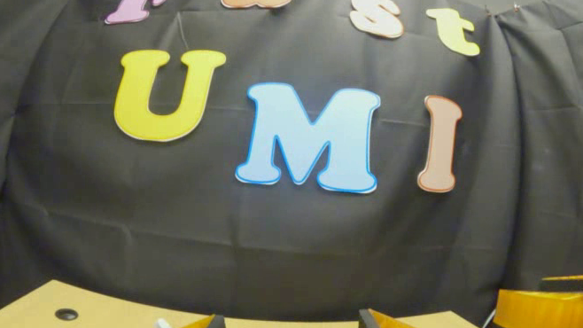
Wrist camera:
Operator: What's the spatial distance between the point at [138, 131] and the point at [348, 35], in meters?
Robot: Around 0.772 m.
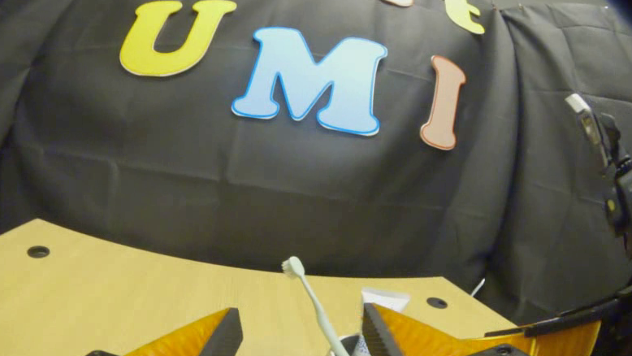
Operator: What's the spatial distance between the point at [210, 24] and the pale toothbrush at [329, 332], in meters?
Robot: Around 0.888 m.
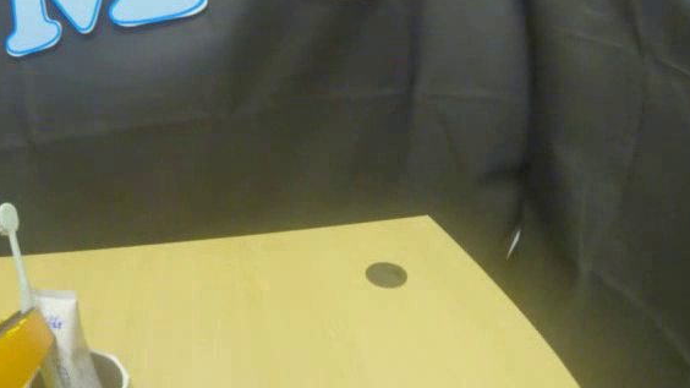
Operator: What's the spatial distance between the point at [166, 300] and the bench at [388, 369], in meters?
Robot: Around 0.259 m.
